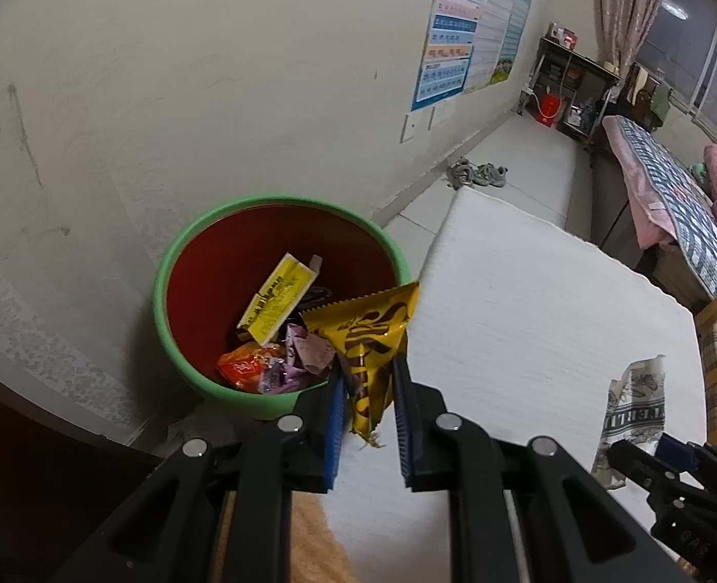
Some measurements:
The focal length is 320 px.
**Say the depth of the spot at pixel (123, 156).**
The spot at pixel (123, 156) sits about 25.5 cm away.

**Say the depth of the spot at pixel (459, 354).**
The spot at pixel (459, 354) sits about 28.0 cm away.

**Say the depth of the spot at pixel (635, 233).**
The spot at pixel (635, 233) sits about 63.8 cm away.

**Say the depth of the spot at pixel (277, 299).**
The spot at pixel (277, 299) sits about 38.6 cm away.

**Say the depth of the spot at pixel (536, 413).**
The spot at pixel (536, 413) sits about 24.8 cm away.

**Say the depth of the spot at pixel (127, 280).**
The spot at pixel (127, 280) sits about 35.0 cm away.

